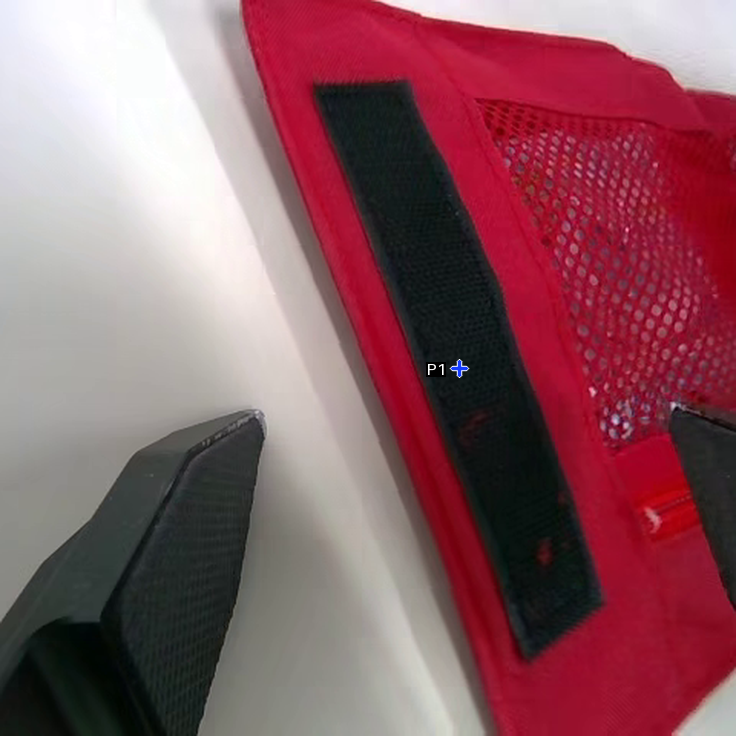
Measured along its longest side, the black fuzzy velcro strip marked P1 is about 109 millimetres.
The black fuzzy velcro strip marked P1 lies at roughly 110 millimetres from the camera.
